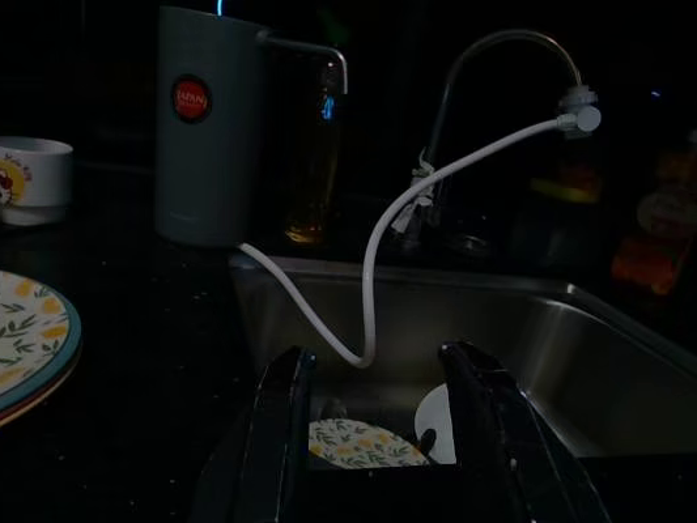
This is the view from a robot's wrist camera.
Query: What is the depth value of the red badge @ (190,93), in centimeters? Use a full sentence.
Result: The camera sees the red badge @ (190,93) at a depth of 52.5 centimeters.
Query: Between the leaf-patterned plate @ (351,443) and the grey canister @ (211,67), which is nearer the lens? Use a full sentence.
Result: Comparing the grey canister @ (211,67) with the leaf-patterned plate @ (351,443), the nearer to the camera is the grey canister.
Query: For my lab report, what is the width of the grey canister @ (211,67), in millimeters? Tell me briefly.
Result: Edge to edge, the grey canister @ (211,67) spans 108 millimeters.
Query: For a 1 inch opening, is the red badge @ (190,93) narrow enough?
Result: No.
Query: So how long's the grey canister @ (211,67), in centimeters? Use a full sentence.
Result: The longest side of the grey canister @ (211,67) is approximately 23.2 centimeters.
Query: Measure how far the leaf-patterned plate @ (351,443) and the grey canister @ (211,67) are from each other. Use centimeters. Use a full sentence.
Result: The leaf-patterned plate @ (351,443) and the grey canister @ (211,67) sit about 44.0 centimeters from each other.
